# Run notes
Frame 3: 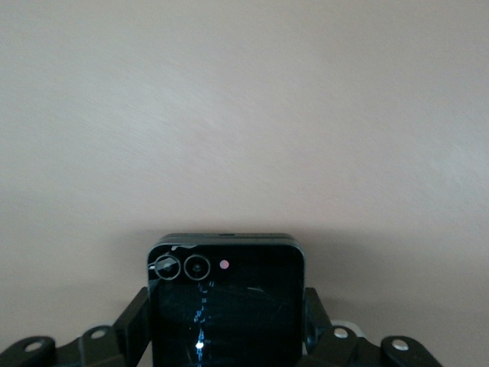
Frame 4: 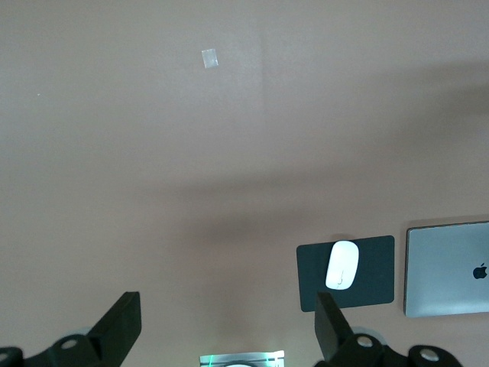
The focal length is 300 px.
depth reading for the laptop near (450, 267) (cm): 63.1
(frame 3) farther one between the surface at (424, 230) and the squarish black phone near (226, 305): surface at (424, 230)
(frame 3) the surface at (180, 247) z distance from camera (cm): 13.3
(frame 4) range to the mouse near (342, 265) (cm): 61.6
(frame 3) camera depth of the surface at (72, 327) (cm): 17.5
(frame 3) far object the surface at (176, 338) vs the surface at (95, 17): surface at (95, 17)
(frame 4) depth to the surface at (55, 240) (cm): 61.1
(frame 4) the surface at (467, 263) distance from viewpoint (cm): 62.9
